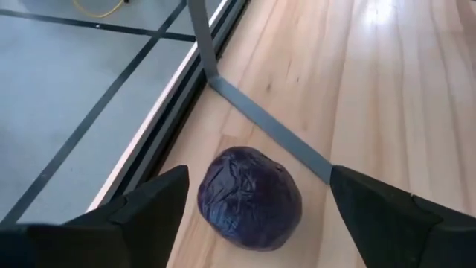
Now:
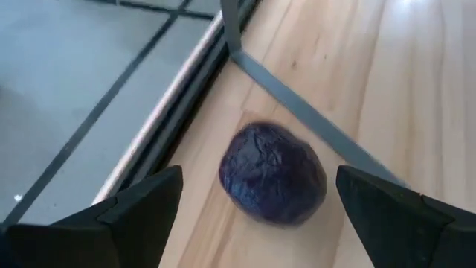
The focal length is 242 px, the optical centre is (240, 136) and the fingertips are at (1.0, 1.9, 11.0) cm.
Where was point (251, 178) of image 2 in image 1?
[228, 205]
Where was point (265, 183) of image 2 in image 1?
[241, 209]
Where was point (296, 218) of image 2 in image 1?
[273, 241]
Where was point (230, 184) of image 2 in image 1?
[208, 212]
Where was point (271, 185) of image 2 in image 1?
[246, 211]
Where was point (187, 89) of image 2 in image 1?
[167, 113]
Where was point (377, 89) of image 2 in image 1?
[346, 109]
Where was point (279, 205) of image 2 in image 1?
[255, 229]
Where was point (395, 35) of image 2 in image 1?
[360, 58]
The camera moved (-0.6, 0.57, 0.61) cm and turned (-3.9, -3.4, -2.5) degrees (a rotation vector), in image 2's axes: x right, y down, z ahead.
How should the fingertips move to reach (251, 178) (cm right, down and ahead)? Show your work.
Same point in image 1: (228, 205)
Lens distortion: small, but the shift is too small to rely on once the turn is undone
Depth by eye ≈ 12.0 cm
Right of the camera = (x - centre x) * depth / focal length = (251 - 240) * 12.0 / 242 = 0.5 cm
Down from the camera = (y - centre y) * depth / focal length = (178 - 136) * 12.0 / 242 = 2.1 cm
From the fingertips = (right, down, depth) - fingertips = (0.5, 2.1, 12.0) - (1.0, 1.9, 11.0) = (-0.5, 0.2, 1.0) cm
Between the fingers? maybe
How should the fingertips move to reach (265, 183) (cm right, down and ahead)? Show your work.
Same point in image 1: (241, 209)
Lens distortion: small
Corrected for the turn = (241, 209) rotated by (3.9, 3.4, 2.5) degrees = (252, 192)
Disparity in x = 252 - 265 = -13 px
Pixels from centre = 252 - 240 = 12 px
Depth = (focal length * move right - pixels from centre * move ahead) / disparity = (242 * (-0.6) - 12 * 0.61) / (-13) = (-145.2 - 7.32) / (-13) = -152.52 / (-13) = 11.7 cm
Right of the camera = (x - centre x) * depth / focal length = (265 - 240) * 11.7 / 242 = 1.2 cm
Down from the camera = (y - centre y) * depth / focal length = (183 - 136) * 11.7 / 242 = 2.3 cm
From the fingertips = (right, down, depth) - fingertips = (1.2, 2.3, 11.7) - (1.0, 1.9, 11.0) = (0.2, 0.4, 0.7) cm
Between the fingers? maybe
